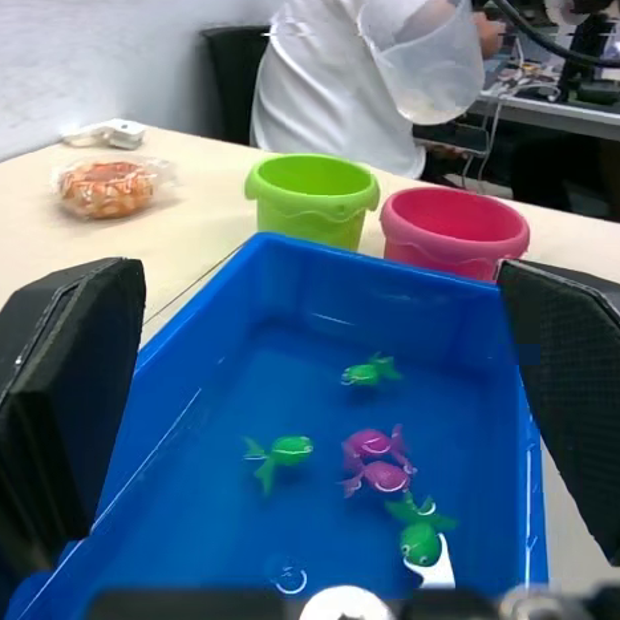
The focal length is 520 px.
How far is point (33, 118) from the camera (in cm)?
71.2
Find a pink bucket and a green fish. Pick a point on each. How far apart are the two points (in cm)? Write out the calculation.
Pink bucket: pixel (420, 235), depth ≈ 34.9 cm
Green fish: pixel (369, 373), depth ≈ 32.3 cm
Difference across the image ≈ 9.7 cm
Depth difference = 34.9 − 32.3 = 2.6 cm
Straight-line distance = √(difference across the image² + depth difference²) = √(9.7² + 2.6²) = 10.0 cm
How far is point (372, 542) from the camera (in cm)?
22.7
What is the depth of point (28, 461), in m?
0.059
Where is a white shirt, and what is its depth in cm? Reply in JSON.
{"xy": [321, 101], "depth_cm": 87.4}
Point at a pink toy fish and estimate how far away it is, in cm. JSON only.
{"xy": [369, 444], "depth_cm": 27.1}
